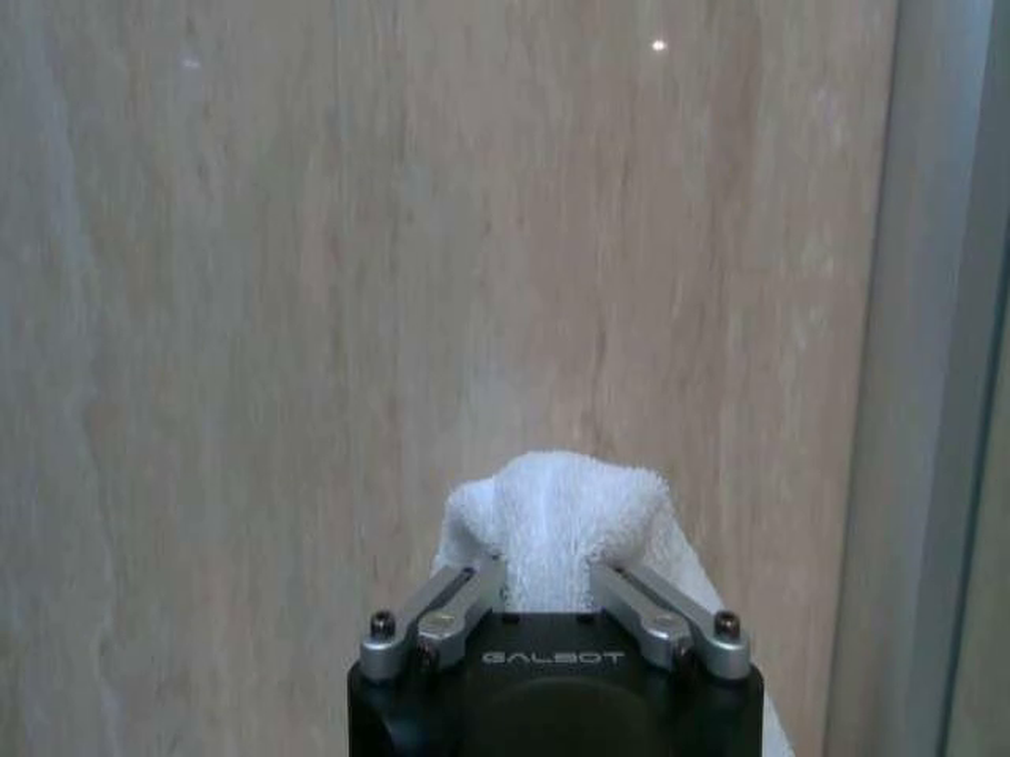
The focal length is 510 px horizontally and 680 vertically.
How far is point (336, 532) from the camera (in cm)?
22.1
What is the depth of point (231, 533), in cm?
21.6
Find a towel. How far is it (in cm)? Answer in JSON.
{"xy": [559, 511], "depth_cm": 17.2}
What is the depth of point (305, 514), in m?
0.219
